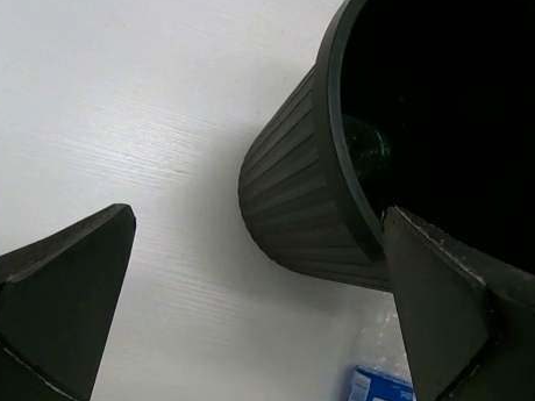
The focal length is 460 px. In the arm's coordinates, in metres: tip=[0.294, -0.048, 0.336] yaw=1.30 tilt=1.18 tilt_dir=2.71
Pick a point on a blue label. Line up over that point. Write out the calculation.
Blue label: pixel (380, 399)
Going straight down, the gripper lands at: (145, 264)
Gap right in the picture ≈ 0.225 m
Gap up in the picture ≈ -0.125 m
Picture right, in the arm's axes = (cos(yaw), sin(yaw)) = (cos(1.30), sin(1.30)) = (0.267, 0.964)
Picture up, in the arm's axes = (-sin(yaw), cos(yaw)) = (-0.964, 0.267)
Move = gap right × picture right + gap up × picture up = 0.225 × (0.267, 0.964) + (-0.125) × (-0.964, 0.267) = (0.181, 0.184) m
New position = tip + move = (0.294, -0.048) + (0.181, 0.184) = (0.475, 0.136) m
Distance to move = √(0.181² + 0.184²) = 0.258 m
Lined up already (within 0.02 m)? 0.258 ≥ 0.02, so no
